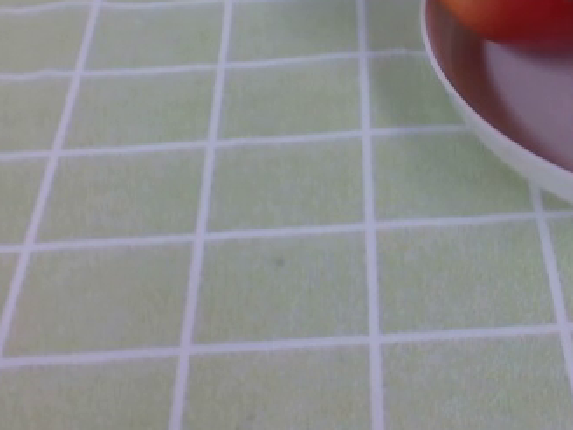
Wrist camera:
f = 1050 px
* **range to pixel <367, 261>:** 28.7 centimeters
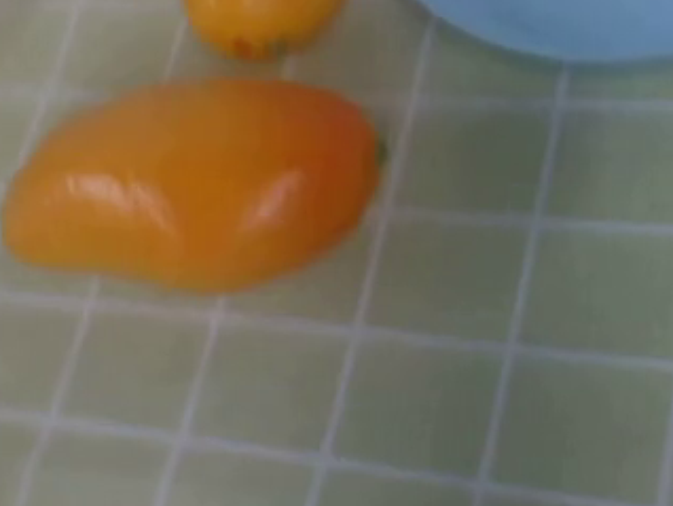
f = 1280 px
* **range to pixel <333, 278>:** 38.6 centimeters
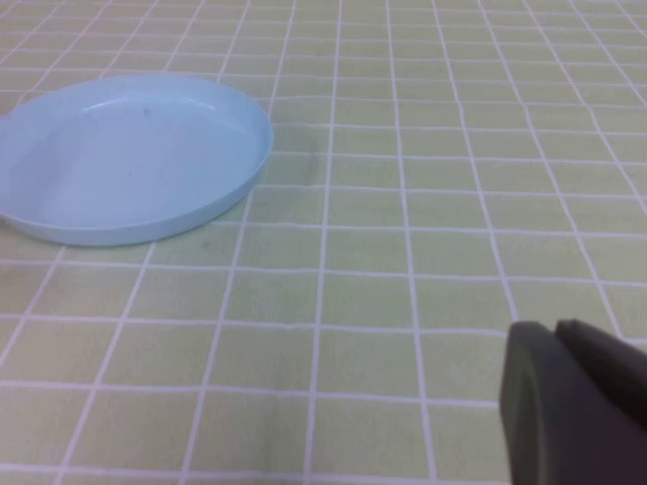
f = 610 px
* **range to pixel <101, 217>:** 35.5 centimeters
